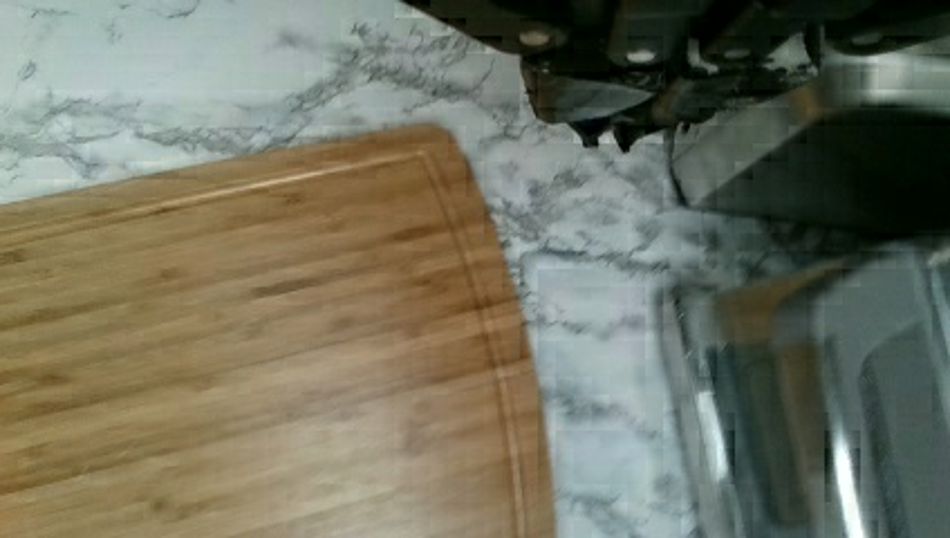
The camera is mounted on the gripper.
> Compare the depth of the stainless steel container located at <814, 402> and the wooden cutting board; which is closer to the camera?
The stainless steel container is the nearer one.
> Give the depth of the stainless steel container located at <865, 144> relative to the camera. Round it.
13 in or so.
